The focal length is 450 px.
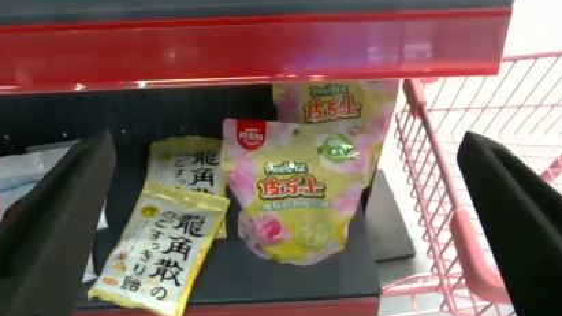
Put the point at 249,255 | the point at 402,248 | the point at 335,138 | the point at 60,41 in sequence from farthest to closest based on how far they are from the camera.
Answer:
the point at 402,248, the point at 249,255, the point at 335,138, the point at 60,41

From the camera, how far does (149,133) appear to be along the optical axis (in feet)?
2.424

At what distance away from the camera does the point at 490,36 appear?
283 mm

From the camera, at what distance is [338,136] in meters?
0.519

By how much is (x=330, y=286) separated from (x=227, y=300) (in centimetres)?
13.5

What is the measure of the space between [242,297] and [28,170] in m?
0.365

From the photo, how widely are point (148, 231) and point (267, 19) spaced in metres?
0.433

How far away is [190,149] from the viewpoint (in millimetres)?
722

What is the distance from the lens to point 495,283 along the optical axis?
14.91 inches

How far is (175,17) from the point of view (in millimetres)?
261

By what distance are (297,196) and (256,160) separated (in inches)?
2.62

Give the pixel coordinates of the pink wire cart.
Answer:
[553,59]

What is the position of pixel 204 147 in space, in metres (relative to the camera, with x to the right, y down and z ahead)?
(-0.125, -0.017, 0.728)

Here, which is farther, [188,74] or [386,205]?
[386,205]

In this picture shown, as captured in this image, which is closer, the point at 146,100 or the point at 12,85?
the point at 12,85

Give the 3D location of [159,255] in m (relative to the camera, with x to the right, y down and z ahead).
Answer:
(-0.162, 0.130, 0.592)

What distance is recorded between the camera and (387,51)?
28.0 centimetres

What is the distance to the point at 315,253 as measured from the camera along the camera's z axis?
1.987 feet
